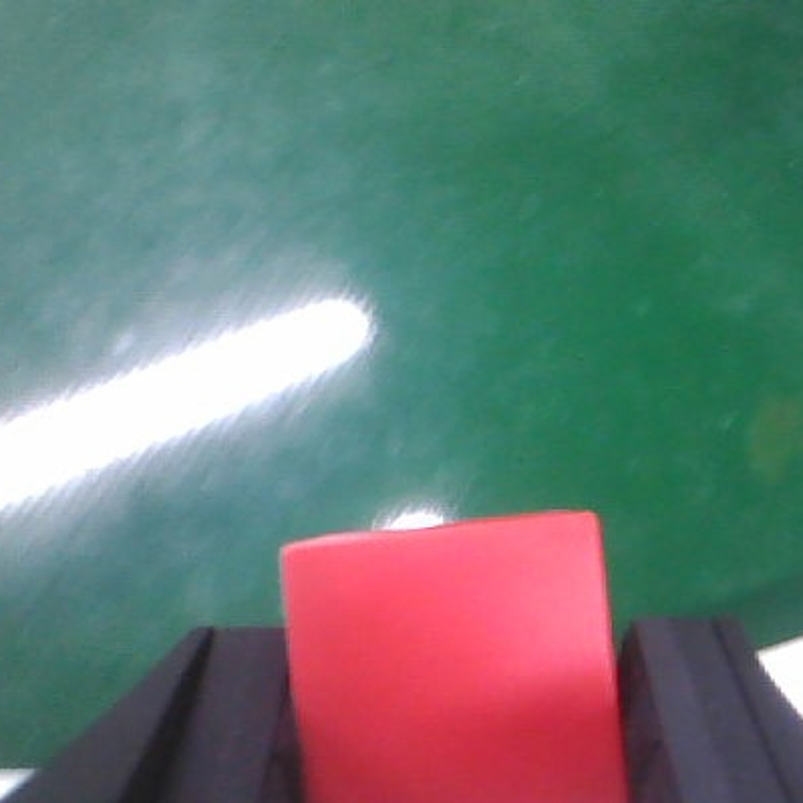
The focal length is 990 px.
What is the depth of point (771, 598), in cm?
37.4
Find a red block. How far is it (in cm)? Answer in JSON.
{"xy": [453, 665], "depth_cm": 10.5}
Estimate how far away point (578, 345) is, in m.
0.427
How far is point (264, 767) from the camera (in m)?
0.089
